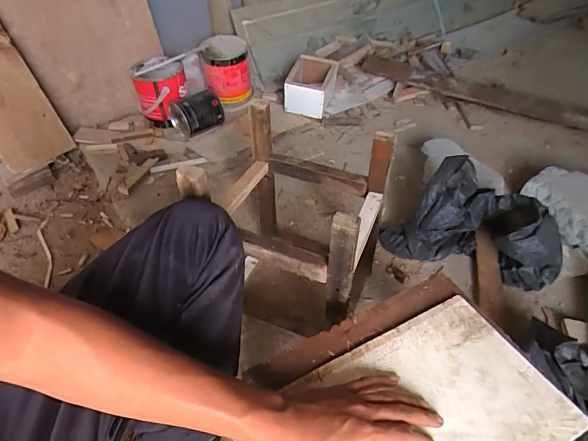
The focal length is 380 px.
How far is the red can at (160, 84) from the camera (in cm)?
116.6
